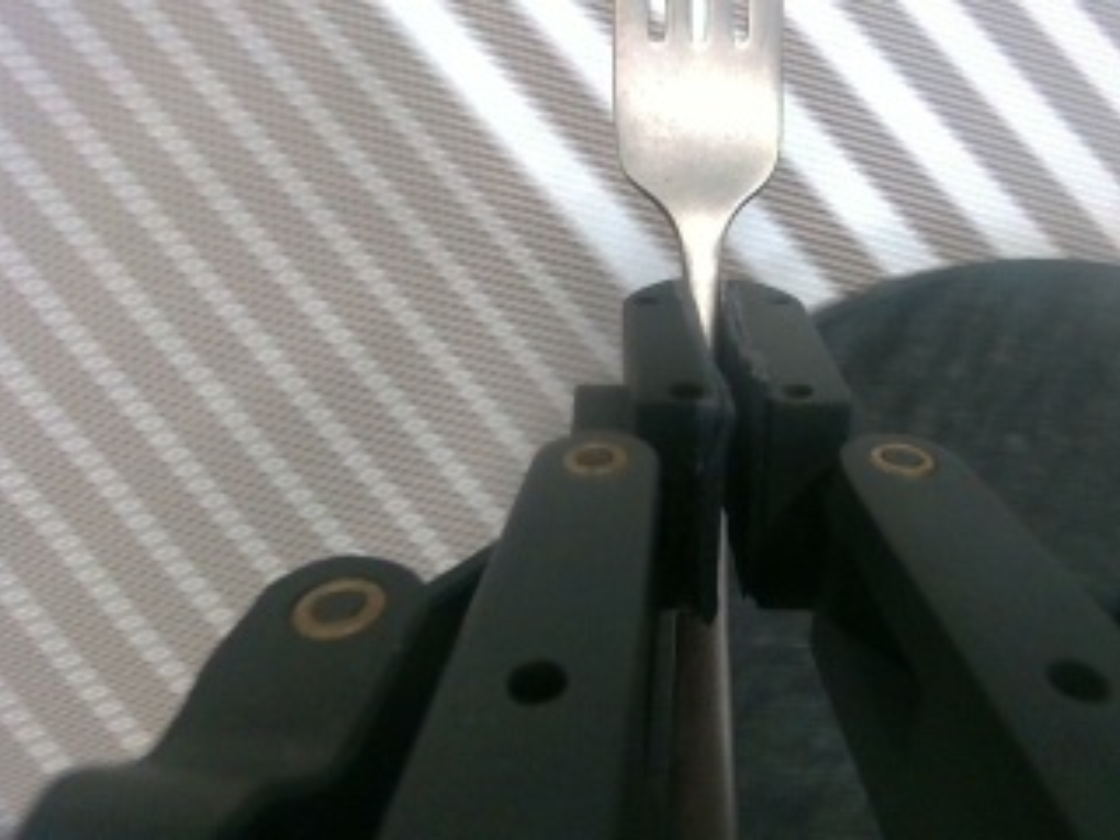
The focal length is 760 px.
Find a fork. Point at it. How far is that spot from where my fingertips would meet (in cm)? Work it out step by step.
Where the fingertips would meet: pixel (688, 387), depth: about 10.8 cm
Fork: pixel (698, 78), depth: about 12.4 cm
Ahead = object depth - fingertip depth = 12.4 - 10.8 = 1.6 cm
Right of the fingertips: about 0.2 cm
Down from the fingertips: about -5.1 cm
Total distance = sqrt(ahead^2 + right^2 + down^2) = sqrt(1.6^2 + 0.2^2 + (-5.1)^2) = 5.3 cm
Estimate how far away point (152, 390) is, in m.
0.149
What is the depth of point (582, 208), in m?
0.160
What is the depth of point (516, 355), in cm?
15.5
